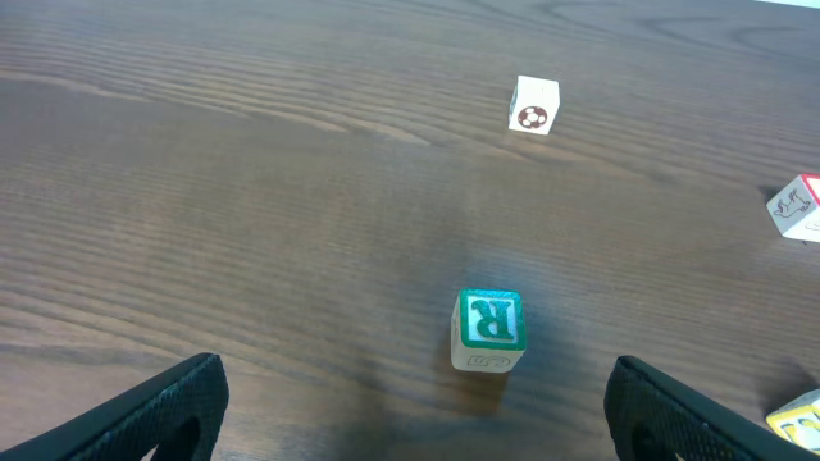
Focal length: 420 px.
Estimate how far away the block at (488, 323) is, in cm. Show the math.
Real size ~ 4.0 cm
Endpoints: (488, 290), (488, 372)
Size in the image = 372 - 290 = 82 px
Depth = focal length * real size / size in the image = 420 * 4.0 / 82 = 20.5 cm
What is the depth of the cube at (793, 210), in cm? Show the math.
Real size ~ 3.7 cm
Endpoints: (793, 181), (793, 237)
Size in the image = 237 - 181 = 56 px
Depth = focal length * real size / size in the image = 420 * 3.7 / 56 = 27.8 cm
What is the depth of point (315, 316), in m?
0.221
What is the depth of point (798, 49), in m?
0.426
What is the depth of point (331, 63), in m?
0.362
